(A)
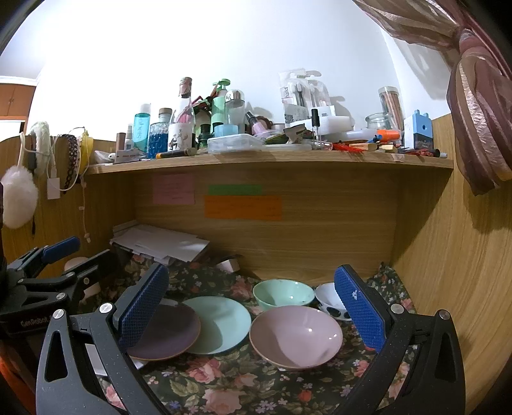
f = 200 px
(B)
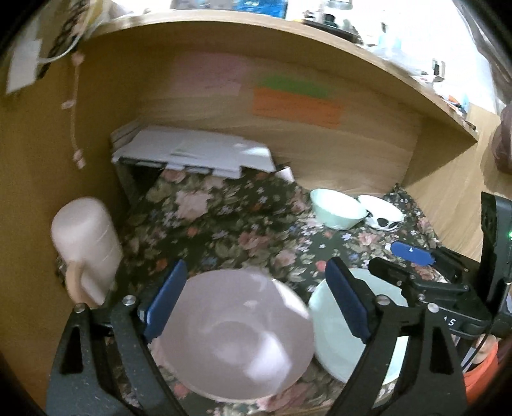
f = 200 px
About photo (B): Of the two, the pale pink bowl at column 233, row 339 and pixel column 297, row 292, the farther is pixel column 297, row 292.
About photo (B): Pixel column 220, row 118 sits 38.4 cm from the camera.
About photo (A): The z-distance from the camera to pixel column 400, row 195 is 40.2 cm.
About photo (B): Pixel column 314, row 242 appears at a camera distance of 37.4 cm.
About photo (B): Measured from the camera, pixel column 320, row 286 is 24.6 cm away.
